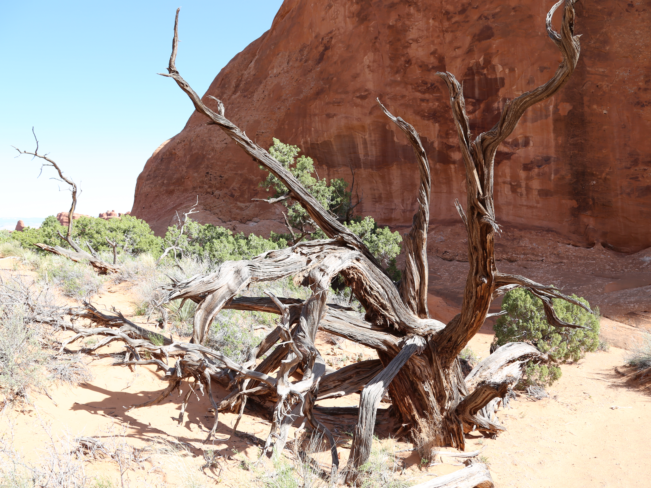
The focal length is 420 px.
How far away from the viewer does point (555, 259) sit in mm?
13257

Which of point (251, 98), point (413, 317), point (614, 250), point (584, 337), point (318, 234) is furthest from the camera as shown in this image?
point (251, 98)

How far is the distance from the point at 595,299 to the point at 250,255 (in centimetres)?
808

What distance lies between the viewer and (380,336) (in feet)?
12.6

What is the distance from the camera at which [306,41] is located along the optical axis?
17308 mm

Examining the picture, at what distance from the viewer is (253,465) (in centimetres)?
305

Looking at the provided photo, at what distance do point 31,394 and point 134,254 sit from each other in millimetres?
9007

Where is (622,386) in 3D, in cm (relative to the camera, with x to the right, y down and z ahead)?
(414, 199, 600)

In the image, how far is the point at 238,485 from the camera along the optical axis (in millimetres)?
2950

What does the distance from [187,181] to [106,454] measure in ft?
58.9

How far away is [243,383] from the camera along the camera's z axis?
3.76m

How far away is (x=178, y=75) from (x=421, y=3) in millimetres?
13981

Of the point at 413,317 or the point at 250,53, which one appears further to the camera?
the point at 250,53

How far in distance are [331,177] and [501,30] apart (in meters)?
7.68

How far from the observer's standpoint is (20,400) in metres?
3.57

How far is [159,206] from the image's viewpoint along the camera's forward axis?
2009cm

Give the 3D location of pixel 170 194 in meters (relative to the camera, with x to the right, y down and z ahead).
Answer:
(-7.53, -2.41, 20.15)

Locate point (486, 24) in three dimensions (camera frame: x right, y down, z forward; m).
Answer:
(5.13, -7.04, 13.62)

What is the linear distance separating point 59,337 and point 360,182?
13469mm

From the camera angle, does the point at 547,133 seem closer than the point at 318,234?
No

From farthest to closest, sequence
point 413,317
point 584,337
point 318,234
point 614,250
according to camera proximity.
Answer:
point 614,250
point 318,234
point 584,337
point 413,317

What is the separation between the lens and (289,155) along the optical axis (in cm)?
1137

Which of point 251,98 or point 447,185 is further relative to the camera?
point 251,98
